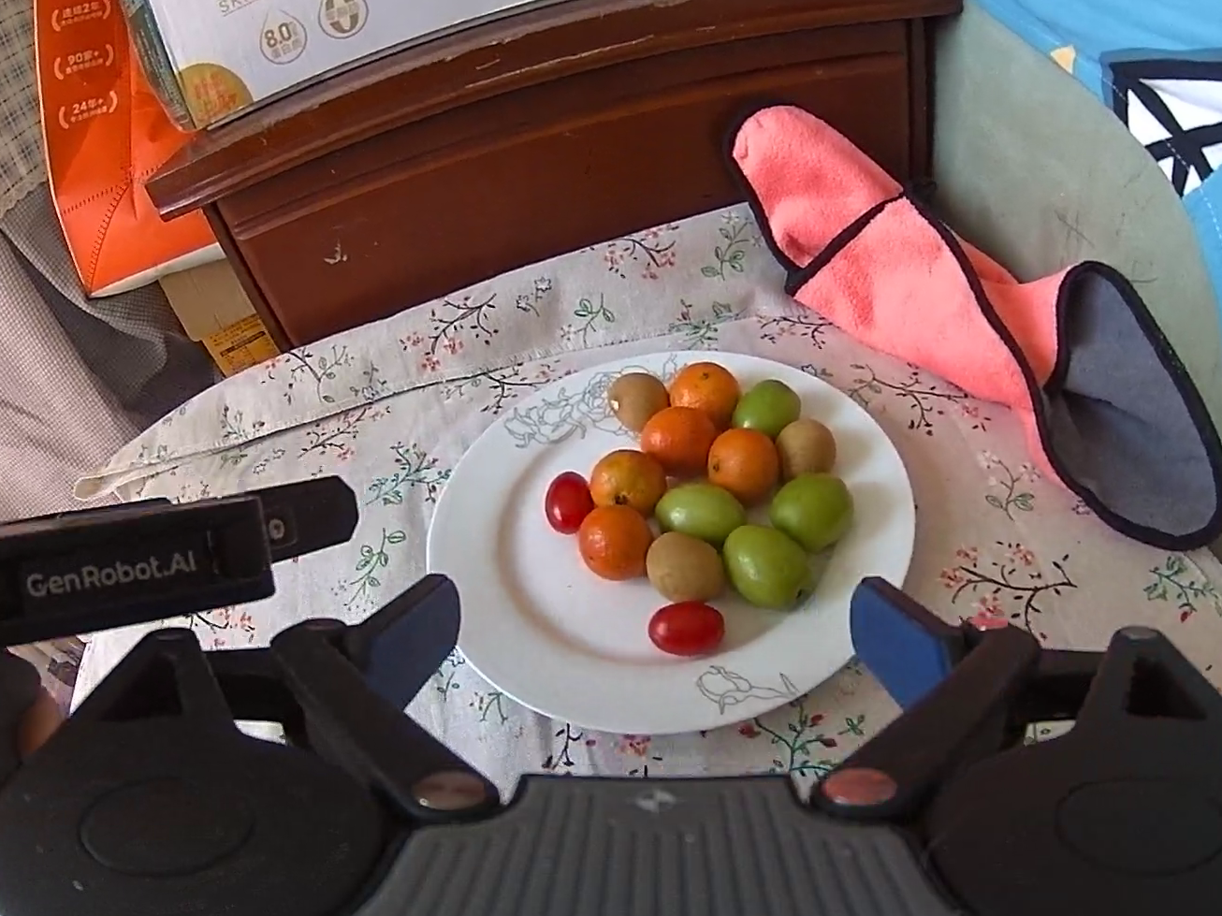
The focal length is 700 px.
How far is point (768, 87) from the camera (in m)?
0.368
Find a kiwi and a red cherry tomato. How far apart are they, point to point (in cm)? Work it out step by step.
Kiwi: pixel (687, 571), depth ≈ 25.0 cm
Red cherry tomato: pixel (687, 631), depth ≈ 23.9 cm
Difference across the image ≈ 2.0 cm
Depth difference = 25.0 - 23.9 = 1.1 cm
Total distance = √(difference across the image² + depth difference²) = √(2.0² + 1.1²) = 2.3 cm
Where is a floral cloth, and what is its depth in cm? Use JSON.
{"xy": [380, 406], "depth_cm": 40.2}
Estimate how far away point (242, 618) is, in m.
0.298
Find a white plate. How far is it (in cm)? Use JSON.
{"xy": [561, 639], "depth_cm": 25.7}
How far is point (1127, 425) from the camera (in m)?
0.267
